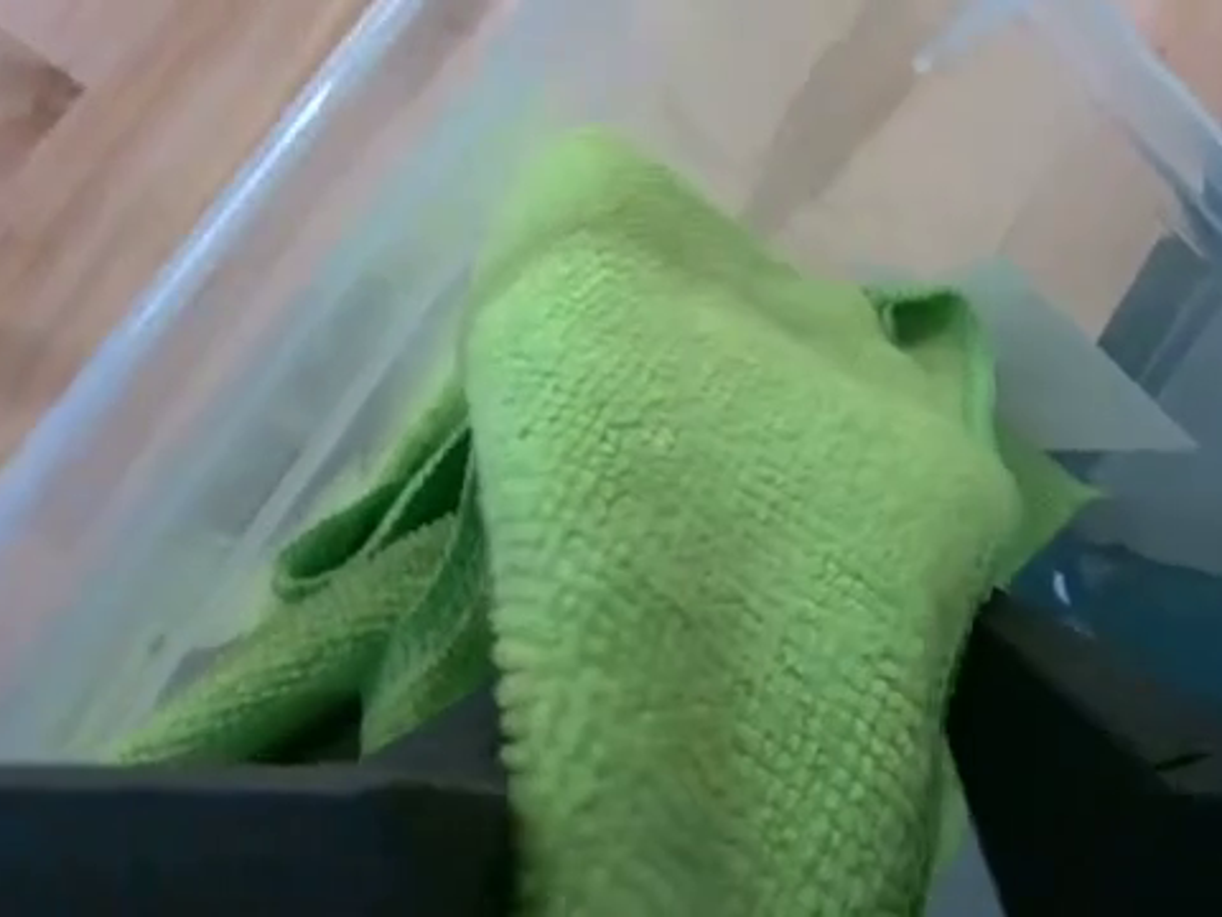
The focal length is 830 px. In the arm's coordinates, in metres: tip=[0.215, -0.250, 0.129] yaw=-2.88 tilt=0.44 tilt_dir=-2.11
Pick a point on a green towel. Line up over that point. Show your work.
Green towel: at (703, 513)
Where the gripper would land: (617, 507)
Offset right in the image ~ -0.022 m, ignoring height (the point only appears right of the landing spot because of the viewpoint)
Offset up in the image ~ 0.016 m
Image right, in the arm's axes = (cos(yaw), sin(yaw)) = (cos(-2.88), sin(-2.88)) = (-0.966, -0.259)
Image up, in the arm's axes = (-sin(yaw), cos(yaw)) = (0.259, -0.966)
Move = offset right * image right + offset up * image up = -0.022 * (-0.966, -0.259) + 0.016 * (0.259, -0.966) = (0.025, -0.010) m
Target = tip + move = (0.215, -0.250) + (0.025, -0.010) = (0.240, -0.260) m
Distance to move = sqrt(0.025**2 + (-0.010)**2) = 0.027 m
Lined up to begin with (within 0.02 m)? 0.027 >= 0.02, so no
